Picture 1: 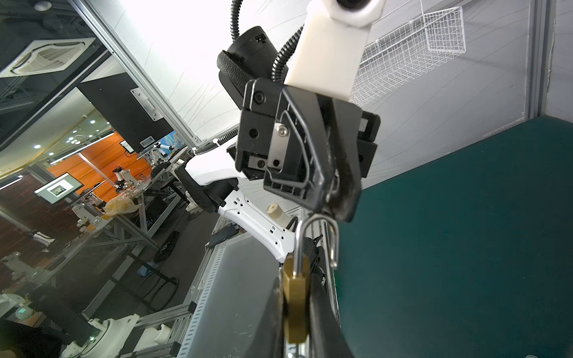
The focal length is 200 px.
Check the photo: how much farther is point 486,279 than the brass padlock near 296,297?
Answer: Looks like 311 mm.
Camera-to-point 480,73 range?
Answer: Approximately 582 mm.
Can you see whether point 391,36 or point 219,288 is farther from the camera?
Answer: Probably point 219,288.
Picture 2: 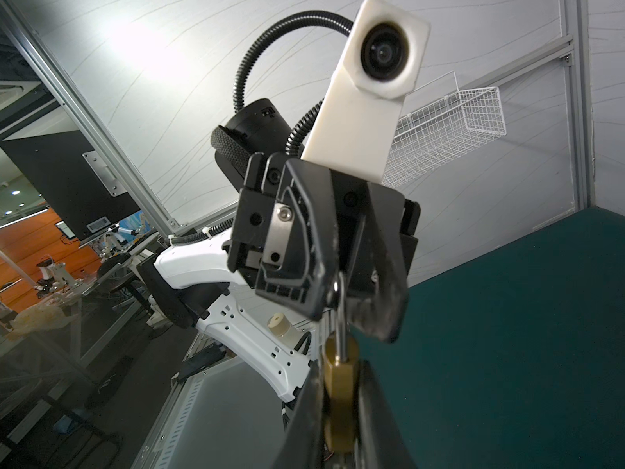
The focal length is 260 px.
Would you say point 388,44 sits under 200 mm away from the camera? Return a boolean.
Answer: True
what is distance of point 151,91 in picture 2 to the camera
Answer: Close to 602 mm.
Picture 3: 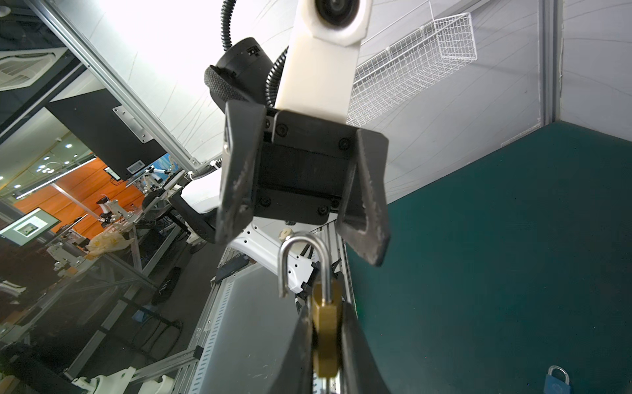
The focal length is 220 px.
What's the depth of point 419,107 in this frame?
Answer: Roughly 647 mm.
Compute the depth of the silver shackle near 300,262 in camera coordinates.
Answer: I'd estimate 479 mm.
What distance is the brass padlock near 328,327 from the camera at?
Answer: Around 79 mm.
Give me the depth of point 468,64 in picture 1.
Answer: The depth is 574 mm.
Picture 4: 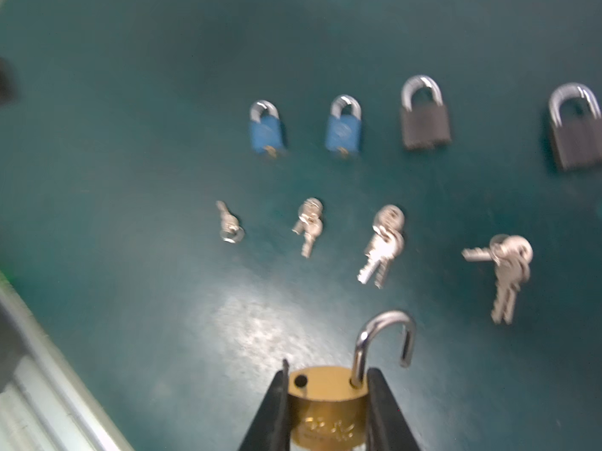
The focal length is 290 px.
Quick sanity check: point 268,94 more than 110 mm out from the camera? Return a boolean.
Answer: True
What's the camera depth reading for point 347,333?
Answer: I'd estimate 208 mm.
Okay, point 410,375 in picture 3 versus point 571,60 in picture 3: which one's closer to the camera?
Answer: Point 410,375 in picture 3 is closer to the camera.
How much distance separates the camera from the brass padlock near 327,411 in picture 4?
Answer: I'd estimate 74 mm.
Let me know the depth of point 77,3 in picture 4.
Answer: 389 mm.
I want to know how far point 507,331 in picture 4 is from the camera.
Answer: Its depth is about 172 mm.
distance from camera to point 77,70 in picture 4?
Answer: 366 mm.
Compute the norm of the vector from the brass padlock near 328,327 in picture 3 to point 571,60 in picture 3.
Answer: Around 853 mm.
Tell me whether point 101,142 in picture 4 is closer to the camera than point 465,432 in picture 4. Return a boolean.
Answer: False
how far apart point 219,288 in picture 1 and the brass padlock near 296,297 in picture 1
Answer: The distance is about 771 mm.
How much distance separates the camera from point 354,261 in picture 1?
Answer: About 548 mm from the camera.
